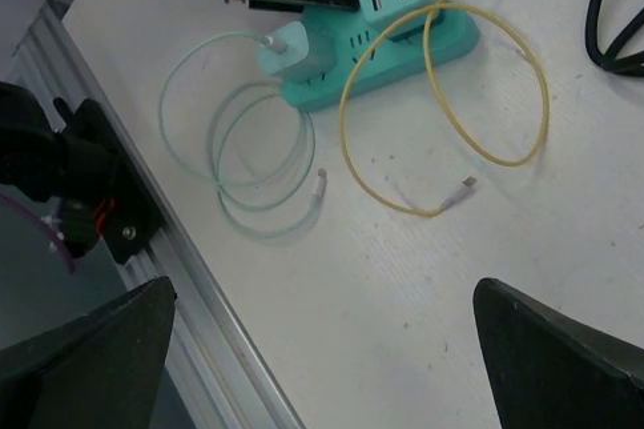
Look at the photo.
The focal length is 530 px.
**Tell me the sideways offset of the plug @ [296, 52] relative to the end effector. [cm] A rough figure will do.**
left by 2

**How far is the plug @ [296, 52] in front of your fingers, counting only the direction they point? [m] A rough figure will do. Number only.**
0.26

